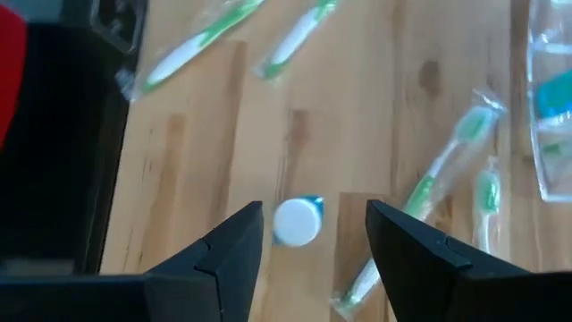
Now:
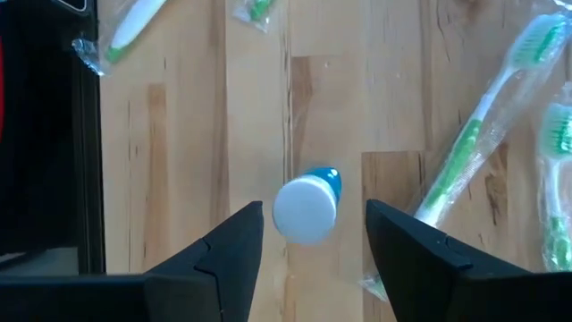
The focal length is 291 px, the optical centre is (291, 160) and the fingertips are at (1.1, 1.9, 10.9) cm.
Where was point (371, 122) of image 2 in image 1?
[350, 168]
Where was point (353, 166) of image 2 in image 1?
[333, 201]
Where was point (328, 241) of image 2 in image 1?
[305, 262]
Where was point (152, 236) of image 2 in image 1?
[150, 244]
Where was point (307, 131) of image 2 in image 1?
[297, 170]
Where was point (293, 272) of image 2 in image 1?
[272, 287]
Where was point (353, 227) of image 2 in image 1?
[327, 252]
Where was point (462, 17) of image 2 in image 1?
[425, 98]
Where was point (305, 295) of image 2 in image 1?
[280, 310]
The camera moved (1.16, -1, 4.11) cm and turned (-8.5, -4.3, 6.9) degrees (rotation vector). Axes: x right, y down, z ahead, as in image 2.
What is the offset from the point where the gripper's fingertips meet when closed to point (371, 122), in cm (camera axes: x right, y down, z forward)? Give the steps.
Same point in image 1: (350, 168)
Lens distortion: small
Corrected for the turn = (350, 168) rotated by (8.5, 4.3, -6.9) degrees = (372, 116)
Parallax in y = 116 - 122 = -6 px, too small to triangulate
Depth by eye ≈ 18.4 cm
Right of the camera = (x - centre x) · depth / focal length = (371 - 291) · 18.4 / 291 = 5.1 cm
Down from the camera = (y - centre y) · depth / focal length = (122 - 160) · 18.4 / 291 = -2.4 cm
From the fingertips = (right, down, depth) - fingertips = (5.1, -2.4, 18.4) - (1.1, 1.9, 10.9) = (4.0, -4.3, 7.5) cm
Between the fingers? no
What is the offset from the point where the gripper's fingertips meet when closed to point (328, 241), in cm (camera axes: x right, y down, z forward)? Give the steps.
Same point in image 1: (305, 262)
Lens distortion: small
Corrected for the turn = (305, 262) rotated by (8.5, 4.3, -6.9) degrees = (335, 213)
Parallax in y = 213 - 241 = -28 px
Pixels from centre = 213 - 160 = 53 px
Depth = (focal length · move down - pixels from centre · move ahead) / parallax = (291 · (-1) - 53 · 4.11) / (-28) = (-291 - 217.83) / (-28) = -508.83 / (-28) = 18.2 cm
Right of the camera = (x - centre x) · depth / focal length = (328 - 291) · 18.2 / 291 = 2.3 cm
Down from the camera = (y - centre y) · depth / focal length = (241 - 160) · 18.2 / 291 = 5.1 cm
From the fingertips = (right, down, depth) - fingertips = (2.3, 5.1, 18.2) - (1.1, 1.9, 10.9) = (1.2, 3.2, 7.3) cm
Between the fingers? no
